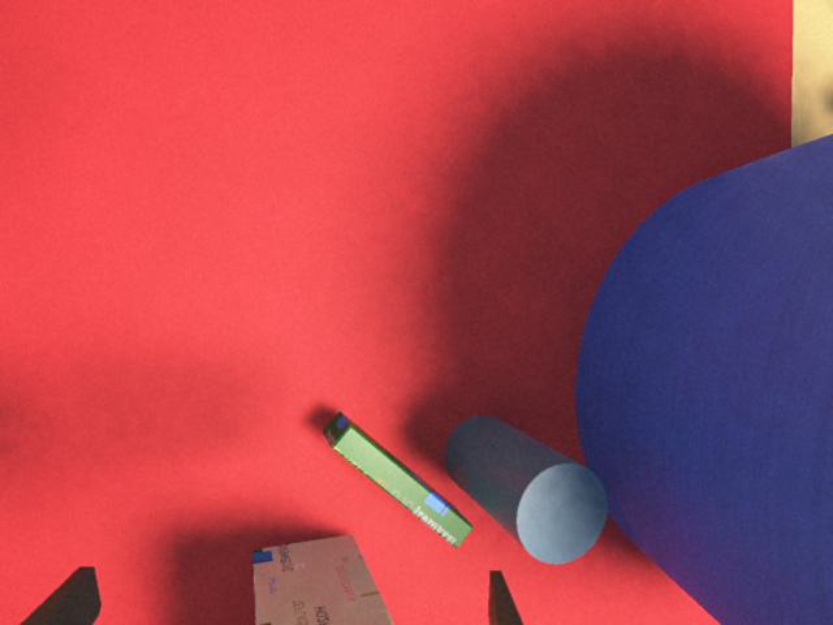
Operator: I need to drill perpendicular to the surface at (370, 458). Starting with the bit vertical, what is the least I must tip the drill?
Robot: 0°
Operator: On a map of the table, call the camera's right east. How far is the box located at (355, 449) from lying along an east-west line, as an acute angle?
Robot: 43°
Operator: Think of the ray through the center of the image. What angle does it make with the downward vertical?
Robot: 18°
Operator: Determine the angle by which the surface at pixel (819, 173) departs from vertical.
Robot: 5°
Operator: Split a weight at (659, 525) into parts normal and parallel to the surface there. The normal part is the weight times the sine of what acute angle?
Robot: 7°
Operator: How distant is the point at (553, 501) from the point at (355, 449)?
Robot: 7 centimeters
